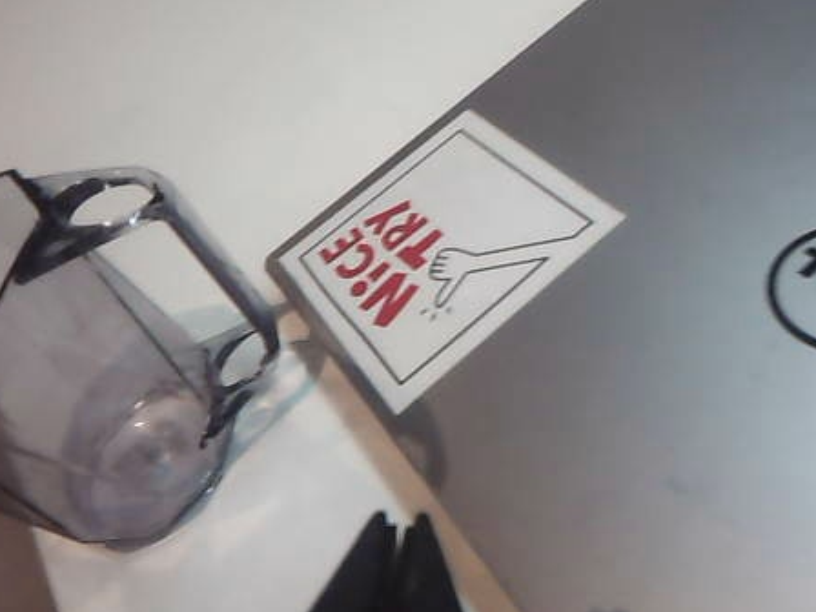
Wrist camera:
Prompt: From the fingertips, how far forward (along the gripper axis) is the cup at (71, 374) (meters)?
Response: 0.11 meters

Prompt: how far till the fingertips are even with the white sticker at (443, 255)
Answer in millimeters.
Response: 164 millimeters

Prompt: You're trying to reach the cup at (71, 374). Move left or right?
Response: left

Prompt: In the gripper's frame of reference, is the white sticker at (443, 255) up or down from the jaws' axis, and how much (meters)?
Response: down: 0.07 meters

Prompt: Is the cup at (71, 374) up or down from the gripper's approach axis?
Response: down

